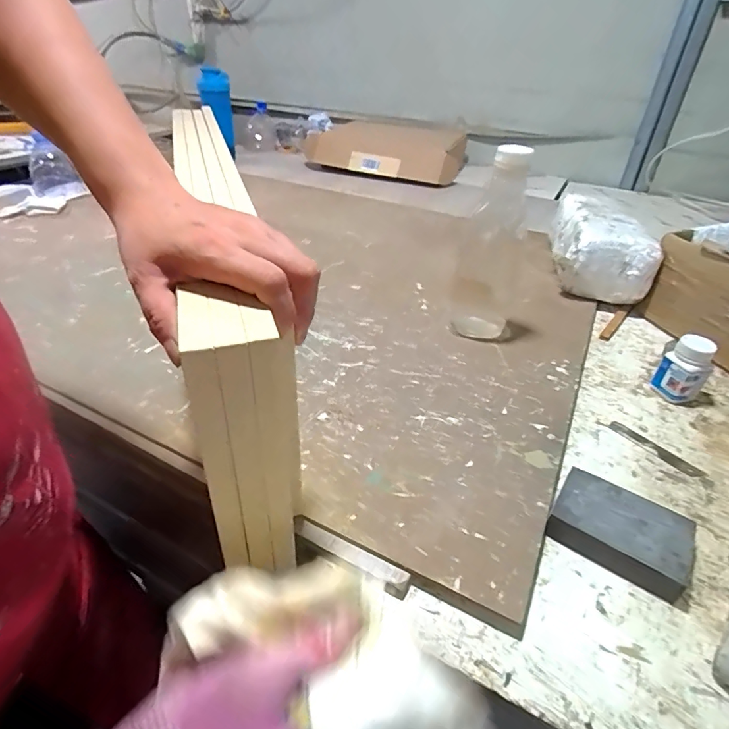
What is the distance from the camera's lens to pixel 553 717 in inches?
11.03

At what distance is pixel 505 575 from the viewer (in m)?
0.339

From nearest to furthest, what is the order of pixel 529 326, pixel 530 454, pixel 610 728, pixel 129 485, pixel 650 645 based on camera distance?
pixel 610 728 < pixel 650 645 < pixel 530 454 < pixel 129 485 < pixel 529 326

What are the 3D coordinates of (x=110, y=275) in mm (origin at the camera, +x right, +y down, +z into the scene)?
(-406, -142, 728)

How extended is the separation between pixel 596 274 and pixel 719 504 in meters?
0.381

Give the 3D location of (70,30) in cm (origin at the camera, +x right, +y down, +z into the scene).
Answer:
(-18.8, -21.4, 29.2)

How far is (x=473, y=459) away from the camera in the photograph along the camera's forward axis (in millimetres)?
434

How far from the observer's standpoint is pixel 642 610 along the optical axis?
339 millimetres

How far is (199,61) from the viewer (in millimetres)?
1958

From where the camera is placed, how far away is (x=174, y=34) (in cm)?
192.3

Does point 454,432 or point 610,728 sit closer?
point 610,728

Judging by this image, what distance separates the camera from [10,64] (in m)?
0.272

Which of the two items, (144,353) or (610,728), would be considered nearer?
(610,728)

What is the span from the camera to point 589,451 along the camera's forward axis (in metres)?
0.477

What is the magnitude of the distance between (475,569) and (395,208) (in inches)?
39.02

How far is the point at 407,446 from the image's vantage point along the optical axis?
0.445m

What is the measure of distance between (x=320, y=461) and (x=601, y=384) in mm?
374

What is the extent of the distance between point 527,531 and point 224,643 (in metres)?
0.257

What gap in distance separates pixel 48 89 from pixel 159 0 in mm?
2183

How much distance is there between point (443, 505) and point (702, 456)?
299mm

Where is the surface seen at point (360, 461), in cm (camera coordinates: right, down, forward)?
(-0.4, 9.0, 42.4)

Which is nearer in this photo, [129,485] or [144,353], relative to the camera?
[129,485]

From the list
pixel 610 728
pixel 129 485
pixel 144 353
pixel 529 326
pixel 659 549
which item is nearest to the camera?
pixel 610 728
